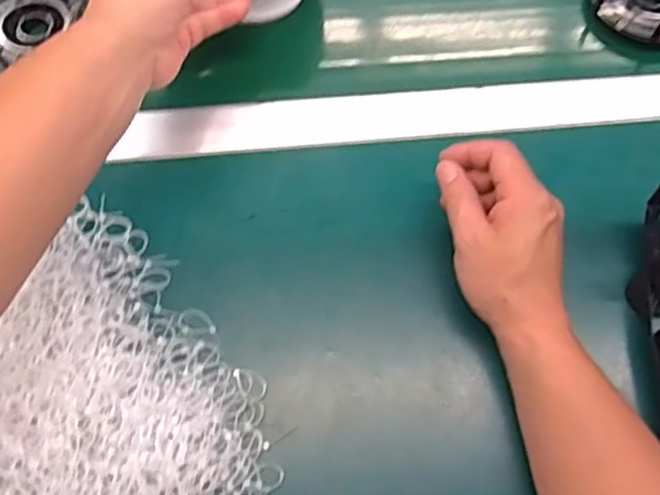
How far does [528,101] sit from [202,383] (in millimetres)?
324

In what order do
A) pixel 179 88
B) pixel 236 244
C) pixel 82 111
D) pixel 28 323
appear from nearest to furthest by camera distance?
1. pixel 82 111
2. pixel 28 323
3. pixel 236 244
4. pixel 179 88

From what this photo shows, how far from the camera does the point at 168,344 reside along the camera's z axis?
1.503ft

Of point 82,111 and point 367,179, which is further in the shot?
point 367,179

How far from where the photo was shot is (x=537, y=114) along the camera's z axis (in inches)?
20.46

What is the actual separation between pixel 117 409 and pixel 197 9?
0.282 m

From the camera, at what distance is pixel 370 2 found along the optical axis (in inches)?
38.25

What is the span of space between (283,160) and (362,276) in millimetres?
111

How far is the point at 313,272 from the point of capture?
0.478m

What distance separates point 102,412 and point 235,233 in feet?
0.470

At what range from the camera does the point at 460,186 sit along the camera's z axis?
0.436m

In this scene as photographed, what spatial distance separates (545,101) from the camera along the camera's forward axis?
1.722 feet

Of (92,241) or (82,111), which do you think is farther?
(92,241)

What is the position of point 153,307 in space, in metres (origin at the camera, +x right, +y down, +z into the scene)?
(-0.117, 0.039, 0.471)

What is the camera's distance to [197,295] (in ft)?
1.569

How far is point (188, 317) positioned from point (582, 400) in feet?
0.840

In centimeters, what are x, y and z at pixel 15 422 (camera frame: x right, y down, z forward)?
(-17.9, 9.9, 41.7)

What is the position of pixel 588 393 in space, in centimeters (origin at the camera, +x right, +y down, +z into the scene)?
(14.6, 8.2, 38.0)

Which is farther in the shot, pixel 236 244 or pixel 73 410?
pixel 236 244

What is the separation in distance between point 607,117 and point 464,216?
0.588ft

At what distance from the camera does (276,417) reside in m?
0.447

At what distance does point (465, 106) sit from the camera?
53.5 cm

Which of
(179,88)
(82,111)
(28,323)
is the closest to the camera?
(82,111)
